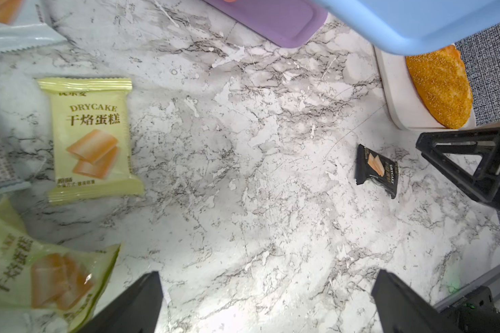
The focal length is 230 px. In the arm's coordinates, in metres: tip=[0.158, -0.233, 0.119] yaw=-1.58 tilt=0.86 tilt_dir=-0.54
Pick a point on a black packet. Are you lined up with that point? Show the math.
Black packet: at (376, 168)
Going straight down, the gripper lands at: (197, 249)
Offset right in the picture ≈ 0.227 m
Offset up in the picture ≈ 0.082 m
Picture right, in the arm's axes = (cos(yaw), sin(yaw)) = (cos(-1.58), sin(-1.58)) = (-0.009, -1.000)
Picture up, in the arm's axes = (-sin(yaw), cos(yaw)) = (1.000, -0.009)
Move = offset right × picture right + offset up × picture up = 0.227 × (-0.009, -1.000) + 0.082 × (1.000, -0.009) = (0.080, -0.228) m
New position = tip + move = (0.158, -0.233) + (0.080, -0.228) = (0.238, -0.461) m
Distance to move = √(0.080² + (-0.228)²) = 0.242 m
Lined up (within 0.02 m)? 0.242 ≥ 0.02, so no
